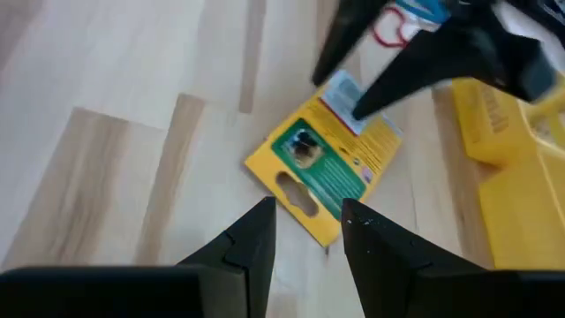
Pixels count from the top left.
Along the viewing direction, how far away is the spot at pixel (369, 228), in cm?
Estimated at 7.9 centimetres.
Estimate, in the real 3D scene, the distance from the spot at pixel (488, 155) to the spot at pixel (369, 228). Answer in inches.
Estimated: 9.0 inches.
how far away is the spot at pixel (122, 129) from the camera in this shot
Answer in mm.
I'd estimate 137 millimetres.
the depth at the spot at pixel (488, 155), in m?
It's roughly 0.246 metres from the lens.
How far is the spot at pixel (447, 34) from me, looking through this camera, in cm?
The depth is 16.0 centimetres.
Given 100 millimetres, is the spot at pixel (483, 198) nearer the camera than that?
no
